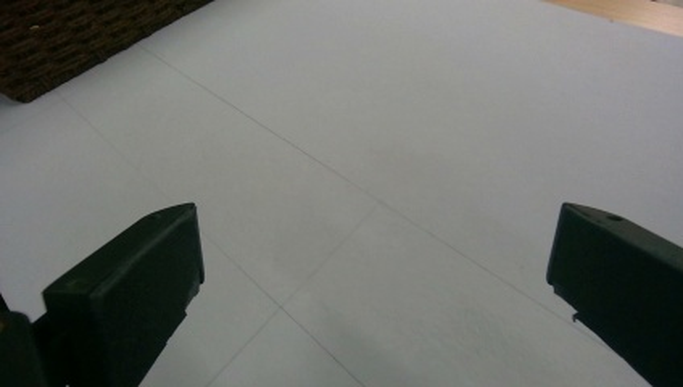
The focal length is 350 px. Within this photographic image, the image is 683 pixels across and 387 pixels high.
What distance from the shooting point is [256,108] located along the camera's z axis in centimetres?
29.8

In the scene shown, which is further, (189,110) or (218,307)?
(189,110)

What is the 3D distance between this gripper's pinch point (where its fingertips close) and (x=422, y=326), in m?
0.11

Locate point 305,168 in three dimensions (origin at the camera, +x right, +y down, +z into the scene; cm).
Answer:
(-2.6, -1.8, 25.7)

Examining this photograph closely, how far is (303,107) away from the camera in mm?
295

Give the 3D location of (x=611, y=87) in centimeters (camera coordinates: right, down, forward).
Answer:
(21.7, -8.4, 27.9)

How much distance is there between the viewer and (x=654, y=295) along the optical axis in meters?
0.06

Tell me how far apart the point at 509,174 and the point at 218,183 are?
0.21 m

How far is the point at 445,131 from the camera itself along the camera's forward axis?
267 millimetres

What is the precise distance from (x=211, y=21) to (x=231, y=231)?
273mm

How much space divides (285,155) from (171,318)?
0.20 m

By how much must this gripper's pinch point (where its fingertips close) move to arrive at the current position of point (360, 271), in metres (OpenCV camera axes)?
(0.003, 0.040, 0.096)

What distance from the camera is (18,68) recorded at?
310mm

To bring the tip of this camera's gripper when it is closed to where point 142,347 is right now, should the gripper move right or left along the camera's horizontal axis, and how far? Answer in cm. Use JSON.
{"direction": "left", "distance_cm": 4.5}

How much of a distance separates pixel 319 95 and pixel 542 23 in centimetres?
23.0

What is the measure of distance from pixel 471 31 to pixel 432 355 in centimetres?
29.9

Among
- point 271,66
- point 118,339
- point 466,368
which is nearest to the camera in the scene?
point 118,339

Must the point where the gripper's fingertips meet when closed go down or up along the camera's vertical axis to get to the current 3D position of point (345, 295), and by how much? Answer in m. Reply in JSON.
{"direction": "down", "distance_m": 0.053}

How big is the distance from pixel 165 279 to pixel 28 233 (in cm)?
25.2

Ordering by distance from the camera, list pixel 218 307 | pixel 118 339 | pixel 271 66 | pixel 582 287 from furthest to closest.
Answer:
pixel 271 66 → pixel 218 307 → pixel 582 287 → pixel 118 339

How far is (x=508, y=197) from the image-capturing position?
23.0 cm

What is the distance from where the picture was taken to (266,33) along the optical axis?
364 millimetres

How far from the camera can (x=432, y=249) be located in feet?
0.70

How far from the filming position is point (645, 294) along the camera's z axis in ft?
0.22

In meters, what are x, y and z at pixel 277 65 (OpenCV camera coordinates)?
(-0.060, -0.121, 0.332)

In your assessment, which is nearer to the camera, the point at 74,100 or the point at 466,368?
the point at 466,368
